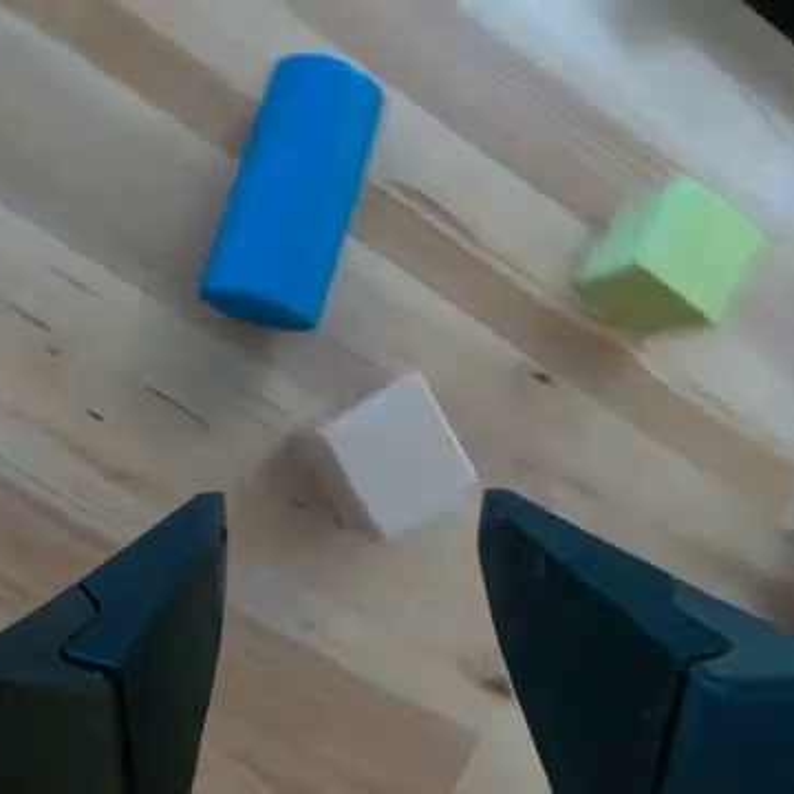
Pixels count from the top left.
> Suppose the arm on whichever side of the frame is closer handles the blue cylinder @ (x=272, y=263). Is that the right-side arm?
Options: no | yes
no
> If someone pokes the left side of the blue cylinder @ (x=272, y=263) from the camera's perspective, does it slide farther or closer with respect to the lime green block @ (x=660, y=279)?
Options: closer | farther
closer
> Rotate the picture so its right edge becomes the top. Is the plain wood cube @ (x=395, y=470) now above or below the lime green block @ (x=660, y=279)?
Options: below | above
below
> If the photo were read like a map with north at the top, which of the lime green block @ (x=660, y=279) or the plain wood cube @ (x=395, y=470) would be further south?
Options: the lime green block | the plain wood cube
the plain wood cube
